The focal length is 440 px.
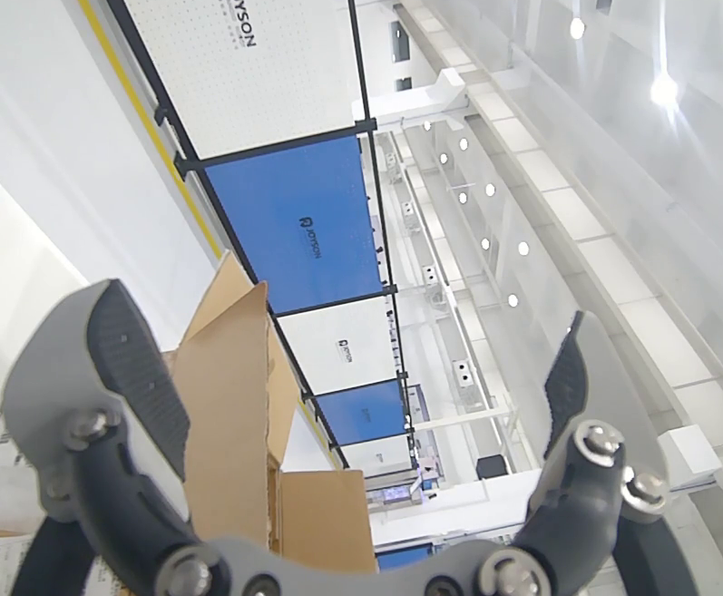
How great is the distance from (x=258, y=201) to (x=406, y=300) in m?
4.964

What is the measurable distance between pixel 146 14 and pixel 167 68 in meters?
0.238

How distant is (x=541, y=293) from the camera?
6912mm

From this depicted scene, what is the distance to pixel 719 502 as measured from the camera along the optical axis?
14.255 ft

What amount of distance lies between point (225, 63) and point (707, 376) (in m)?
5.501

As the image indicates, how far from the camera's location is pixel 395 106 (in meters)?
7.087

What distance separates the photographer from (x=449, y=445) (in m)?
6.786

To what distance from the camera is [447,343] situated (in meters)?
7.380

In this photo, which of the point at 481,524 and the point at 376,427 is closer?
the point at 376,427

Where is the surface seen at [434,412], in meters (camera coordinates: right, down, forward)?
(1.173, 1.839, 7.023)

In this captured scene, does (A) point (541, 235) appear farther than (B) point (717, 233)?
Yes

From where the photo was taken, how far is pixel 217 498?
0.244 metres

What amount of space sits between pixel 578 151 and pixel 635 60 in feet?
4.390

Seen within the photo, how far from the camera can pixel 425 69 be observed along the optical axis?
790.1 centimetres

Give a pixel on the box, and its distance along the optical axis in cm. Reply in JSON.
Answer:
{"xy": [232, 394], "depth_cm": 28.1}

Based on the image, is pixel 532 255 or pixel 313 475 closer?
pixel 313 475

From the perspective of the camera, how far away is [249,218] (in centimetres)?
272.3

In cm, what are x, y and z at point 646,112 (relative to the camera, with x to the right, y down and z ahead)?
(324.6, -211.2, 484.9)
